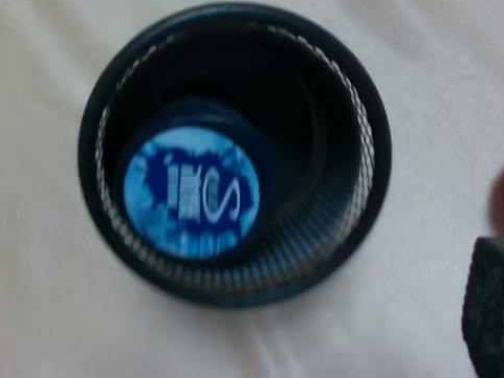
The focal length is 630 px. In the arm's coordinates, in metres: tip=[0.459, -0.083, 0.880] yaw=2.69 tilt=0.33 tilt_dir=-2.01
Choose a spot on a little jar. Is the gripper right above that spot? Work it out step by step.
Little jar: at (190, 191)
Where the gripper would land: (213, 222)
Offset right in the image: about -0.007 m
Offset up in the image: about 0.009 m
Image right, in the arm's axes = (cos(yaw), sin(yaw)) = (cos(2.69), sin(2.69)) = (-0.900, 0.436)
Image up, in the arm's axes = (-sin(yaw), cos(yaw)) = (-0.436, -0.900)
Move = offset right * image right + offset up * image up = -0.007 * (-0.900, 0.436) + 0.009 * (-0.436, -0.900) = (0.002, -0.011) m
Target = tip + move = (0.459, -0.083) + (0.002, -0.011) = (0.461, -0.094) m
Length of the move = sqrt(0.002^2 + (-0.011)^2) = 0.011 m
Lined up (within 0.02 m)? 0.011 < 0.02, so yes
